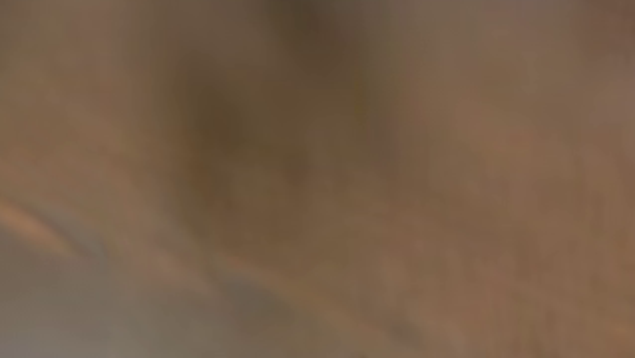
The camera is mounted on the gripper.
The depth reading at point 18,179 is 298 mm.
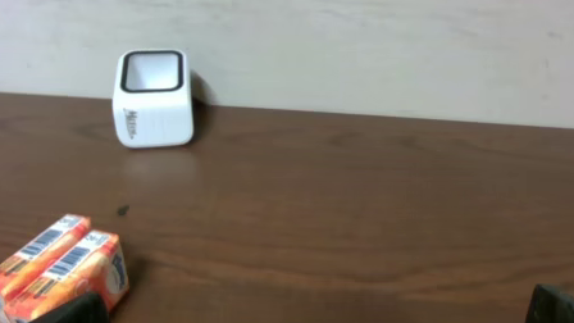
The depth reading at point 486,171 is 474 mm.
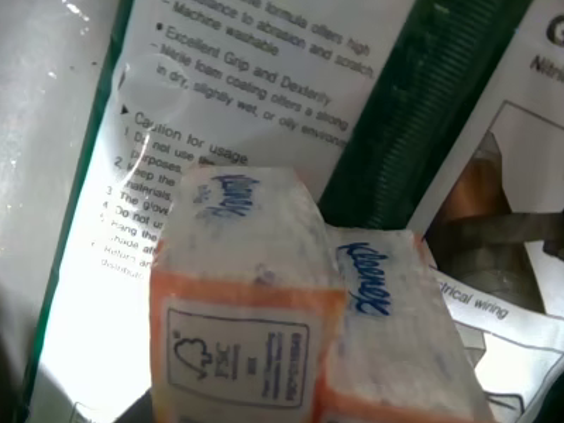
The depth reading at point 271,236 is 71 mm.
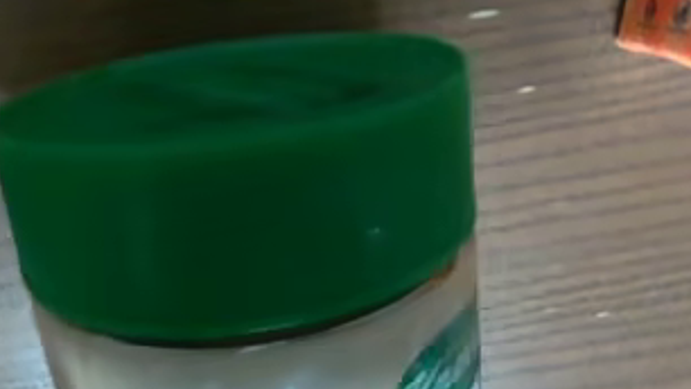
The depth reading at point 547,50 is 146 mm.
